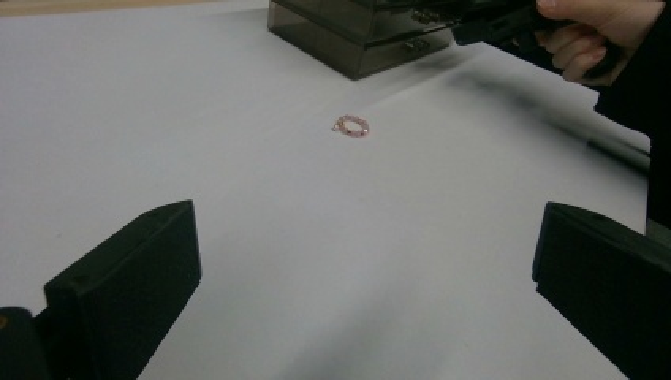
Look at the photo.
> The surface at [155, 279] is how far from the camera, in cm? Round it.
Approx. 7 centimeters.
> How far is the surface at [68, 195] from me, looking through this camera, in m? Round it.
Approx. 0.18 meters.
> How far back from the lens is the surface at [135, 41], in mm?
Approx. 310 millimeters.
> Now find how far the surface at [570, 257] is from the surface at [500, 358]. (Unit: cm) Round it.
Approx. 12 centimeters.
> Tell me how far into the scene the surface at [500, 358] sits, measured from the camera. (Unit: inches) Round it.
Approx. 7 inches.
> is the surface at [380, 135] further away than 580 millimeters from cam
No.
